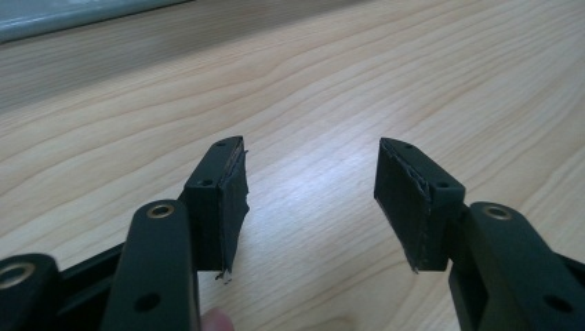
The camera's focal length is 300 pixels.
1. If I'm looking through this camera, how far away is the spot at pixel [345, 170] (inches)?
5.8
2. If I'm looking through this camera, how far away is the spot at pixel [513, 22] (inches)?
9.6
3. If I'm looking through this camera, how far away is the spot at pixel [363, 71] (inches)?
7.3
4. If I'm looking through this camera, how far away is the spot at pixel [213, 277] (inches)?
4.5
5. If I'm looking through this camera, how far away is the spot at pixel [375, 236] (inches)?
5.2
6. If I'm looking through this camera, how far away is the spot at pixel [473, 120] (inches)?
7.1
